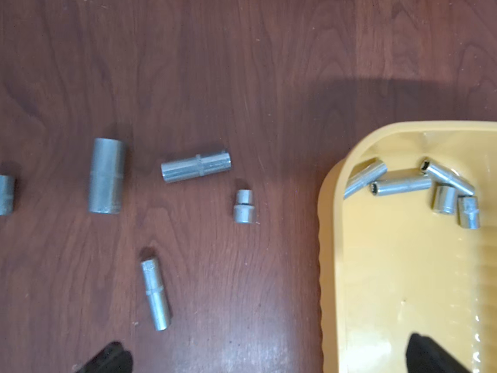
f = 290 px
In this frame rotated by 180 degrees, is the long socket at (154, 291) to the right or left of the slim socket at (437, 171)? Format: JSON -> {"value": "right"}
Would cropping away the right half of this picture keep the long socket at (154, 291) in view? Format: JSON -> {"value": "yes"}
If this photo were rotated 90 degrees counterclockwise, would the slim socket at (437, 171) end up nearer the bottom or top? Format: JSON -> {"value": "top"}
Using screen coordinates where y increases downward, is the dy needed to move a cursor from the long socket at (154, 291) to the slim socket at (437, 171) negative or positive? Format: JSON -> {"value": "negative"}
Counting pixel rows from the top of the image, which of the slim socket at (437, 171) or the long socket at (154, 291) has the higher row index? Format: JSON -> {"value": "the long socket"}
